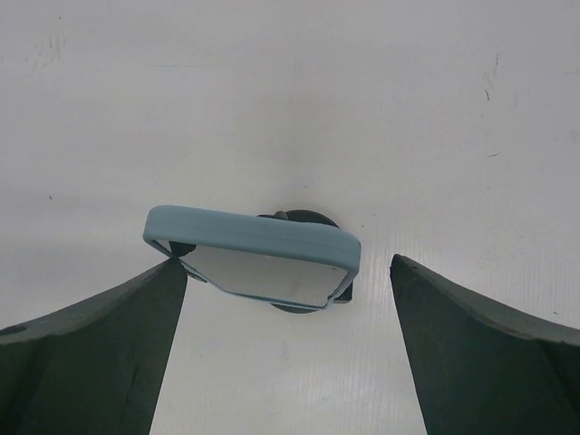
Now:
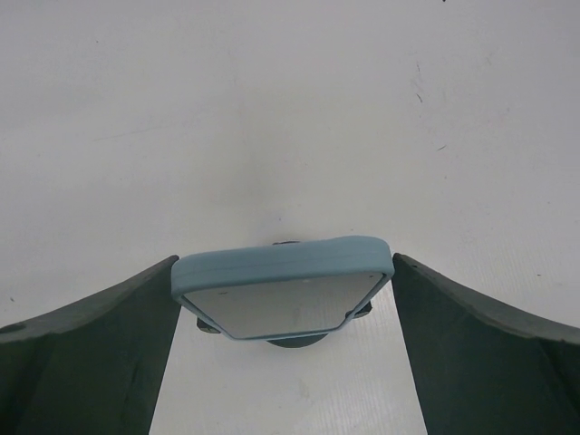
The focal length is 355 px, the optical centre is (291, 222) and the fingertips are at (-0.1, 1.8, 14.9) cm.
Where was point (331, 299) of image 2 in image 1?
[308, 280]
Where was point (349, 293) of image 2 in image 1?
[323, 279]
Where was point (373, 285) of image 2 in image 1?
[342, 278]
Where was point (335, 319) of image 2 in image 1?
[320, 299]
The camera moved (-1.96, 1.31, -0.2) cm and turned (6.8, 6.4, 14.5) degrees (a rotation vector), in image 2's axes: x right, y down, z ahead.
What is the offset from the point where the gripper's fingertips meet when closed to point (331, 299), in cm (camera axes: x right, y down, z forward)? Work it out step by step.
In image 1: (308, 280)
Lens distortion: small
Corrected for the turn = (308, 280) rotated by (-6.8, -6.4, -14.5) degrees = (288, 323)
Disparity in x = 288 - 331 = -43 px
Pixels from centre = 288 - 291 = -3 px
Depth = (focal length * move right - pixels from centre * move ahead) / disparity = (355 * (-1.96) - (-3) * (-0.2)) / (-43) = (-695.8 - 0.6) / (-43) = -696.4 / (-43) = 16.2 cm
Right of the camera = (x - centre x) * depth / focal length = (331 - 291) * 16.2 / 355 = 1.8 cm
Down from the camera = (y - centre y) * depth / focal length = (299 - 222) * 16.2 / 355 = 3.5 cm
Offset = (right, down, depth) - fingertips = (1.8, 3.5, 16.2) - (-0.1, 1.8, 14.9) = (1.9, 1.7, 1.3) cm
Would closing now pinch that exact spot? no
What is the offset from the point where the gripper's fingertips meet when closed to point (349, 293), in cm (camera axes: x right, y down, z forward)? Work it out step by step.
In image 1: (323, 279)
Lens distortion: small
Corrected for the turn = (323, 279) rotated by (-6.8, -6.4, -14.5) degrees = (303, 317)
Disparity in x = 303 - 349 = -46 px
Pixels from centre = 303 - 291 = 12 px
Depth = (focal length * move right - pixels from centre * move ahead) / disparity = (355 * (-1.96) - 12 * (-0.2)) / (-46) = (-695.8 - (-2.4)) / (-46) = -693.4 / (-46) = 15.1 cm
Right of the camera = (x - centre x) * depth / focal length = (349 - 291) * 15.1 / 355 = 2.5 cm
Down from the camera = (y - centre y) * depth / focal length = (293 - 222) * 15.1 / 355 = 3.0 cm
Offset = (right, down, depth) - fingertips = (2.5, 3.0, 15.1) - (-0.1, 1.8, 14.9) = (2.6, 1.2, 0.2) cm
Would closing now pinch that exact spot? maybe
